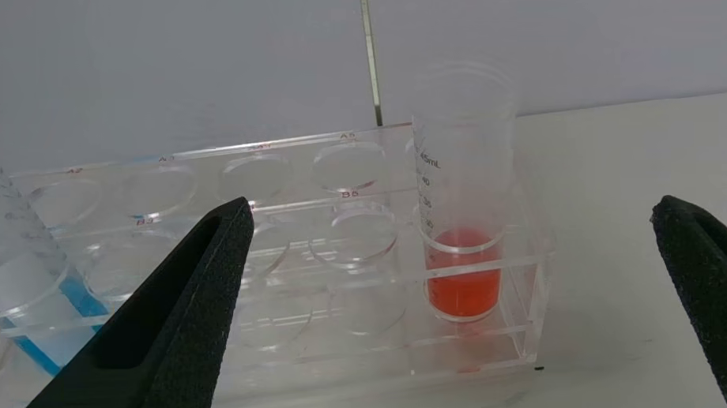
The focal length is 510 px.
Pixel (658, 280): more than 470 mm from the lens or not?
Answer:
No.
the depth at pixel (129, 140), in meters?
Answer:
I'd estimate 0.340 m.
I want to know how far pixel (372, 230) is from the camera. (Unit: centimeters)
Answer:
I'd say 26.9 cm.
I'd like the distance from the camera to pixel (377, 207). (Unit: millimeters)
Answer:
Roughly 278 mm from the viewpoint.
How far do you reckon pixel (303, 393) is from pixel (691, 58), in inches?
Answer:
The distance is about 12.5 in.
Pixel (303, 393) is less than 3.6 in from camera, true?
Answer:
No.
